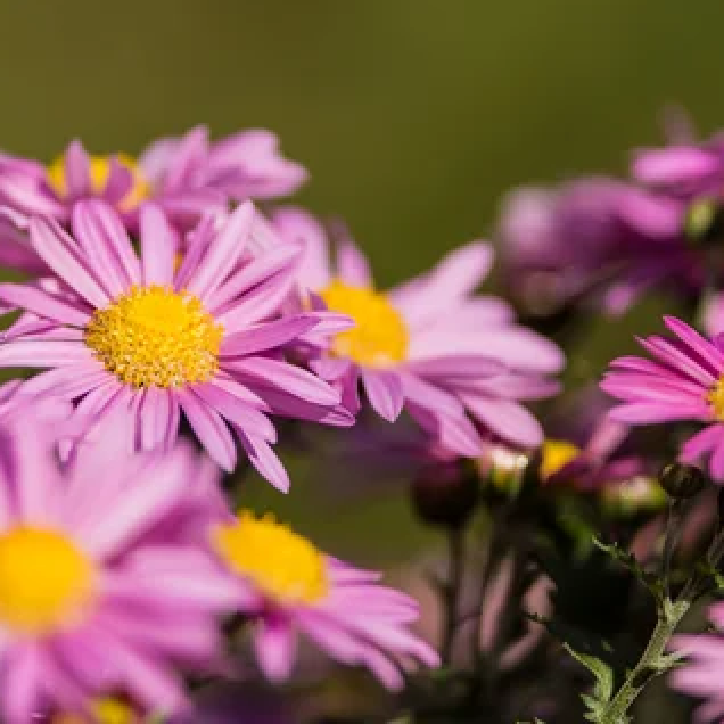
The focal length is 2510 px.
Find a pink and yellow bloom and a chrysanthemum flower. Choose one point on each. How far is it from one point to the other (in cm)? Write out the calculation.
Pink and yellow bloom: at (165, 335), depth ≈ 32.6 cm
Chrysanthemum flower: at (67, 183), depth ≈ 35.9 cm
Difference in the image plane ≈ 2.6 cm
Depth difference = 35.9 − 32.6 = 3.3 cm
Straight-line distance = √(difference in the image plane² + depth difference²) = √(2.6² + 3.3²) = 4.2 cm
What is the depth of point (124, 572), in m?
0.27
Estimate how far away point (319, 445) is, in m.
0.39
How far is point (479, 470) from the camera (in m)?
0.35
